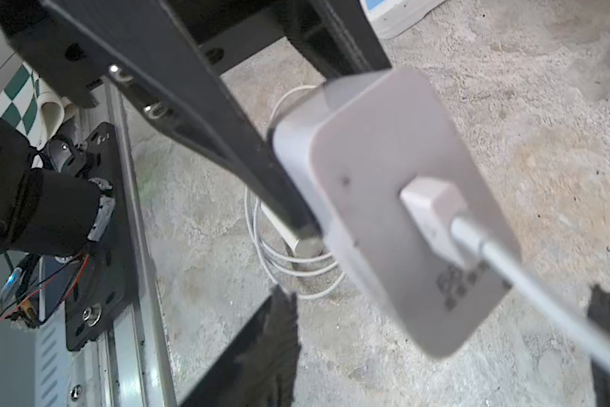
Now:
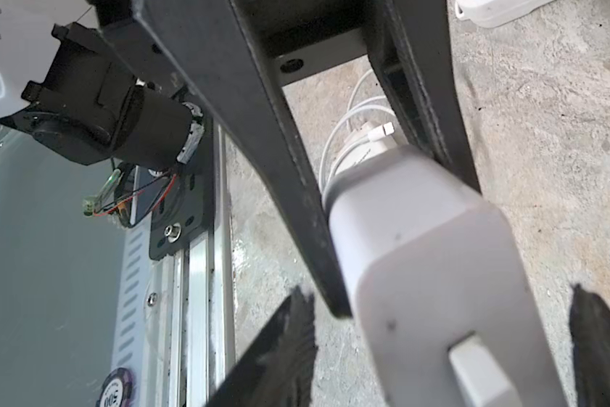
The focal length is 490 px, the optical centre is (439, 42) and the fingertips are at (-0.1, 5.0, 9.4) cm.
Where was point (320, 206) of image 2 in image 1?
[262, 138]
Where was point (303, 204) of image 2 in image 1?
[244, 135]
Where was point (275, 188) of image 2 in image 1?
[214, 125]
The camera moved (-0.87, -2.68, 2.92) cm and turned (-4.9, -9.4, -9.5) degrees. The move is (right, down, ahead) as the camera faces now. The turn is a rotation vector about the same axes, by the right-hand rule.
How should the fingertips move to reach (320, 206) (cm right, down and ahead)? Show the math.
Match in image 1: (262, 138)
Lens distortion: small
With the camera's turn undone = (262, 138) rotated by (4.9, 9.4, 9.5) degrees = (340, 70)
Shift in y = 70 − 206 = -136 px
Pixels from centre = 70 − 42 = 28 px
Depth = (focal length × move down − pixels from centre × move ahead) / shift = (490 × (-2.68) − 28 × 2.92) / (-136) = (-1313.2 − 81.76) / (-136) = -1394.96 / (-136) = 10.3 cm
Right of the camera ≈ -2.5 cm
Down from the camera ≈ 3.2 cm
Offset = (right, down, depth) − fingertips = (-2.5, 3.2, 10.3) − (-0.1, 5.0, 9.4) = (-2.4, -1.8, 0.9) cm
Between the fingers? no
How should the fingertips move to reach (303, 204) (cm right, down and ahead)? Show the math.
Match in image 1: (244, 135)
Lens distortion: small
With the camera's turn undone = (244, 135) rotated by (4.9, 9.4, 9.5) degrees = (325, 64)
Shift in y = 64 − 204 = -140 px
Pixels from centre = 64 − 42 = 22 px
Depth = (focal length × move down − pixels from centre × move ahead) / shift = (490 × (-2.68) − 22 × 2.92) / (-140) = (-1313.2 − 64.24) / (-140) = -1377.44 / (-140) = 9.8 cm
Right of the camera ≈ -2.7 cm
Down from the camera ≈ 3.0 cm
Offset = (right, down, depth) − fingertips = (-2.7, 3.0, 9.8) − (-0.1, 5.0, 9.4) = (-2.6, -2.0, 0.4) cm
Between the fingers? maybe
